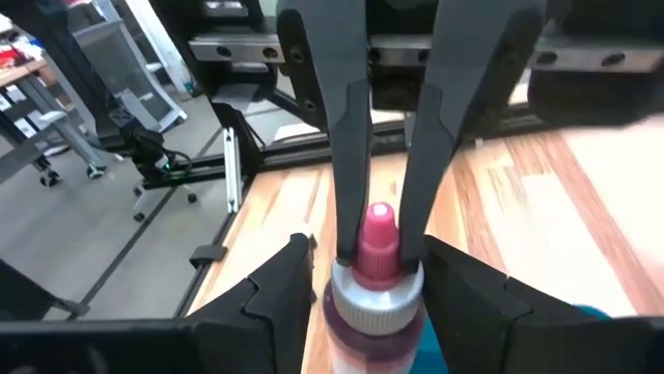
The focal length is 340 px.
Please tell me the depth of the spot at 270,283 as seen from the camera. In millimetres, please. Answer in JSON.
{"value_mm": 72}
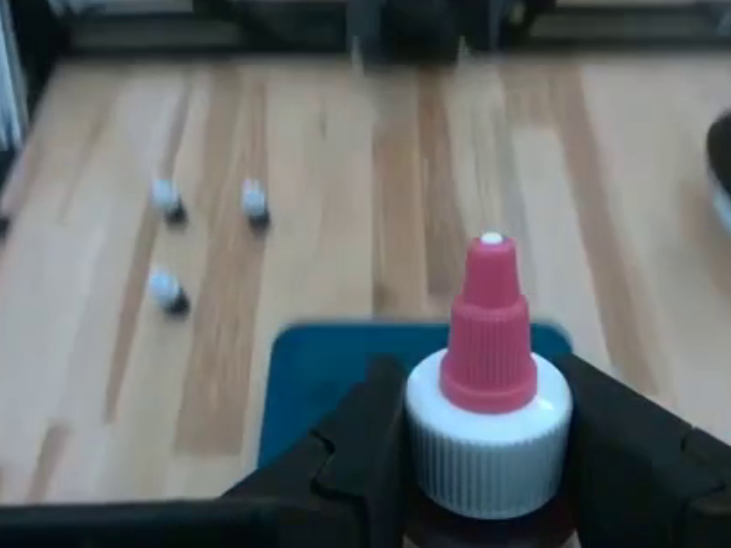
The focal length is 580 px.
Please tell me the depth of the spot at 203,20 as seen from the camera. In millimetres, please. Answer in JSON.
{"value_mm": 625}
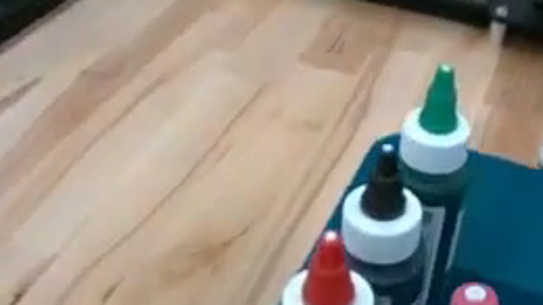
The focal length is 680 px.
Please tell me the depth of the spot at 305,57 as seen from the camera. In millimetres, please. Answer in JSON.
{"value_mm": 491}
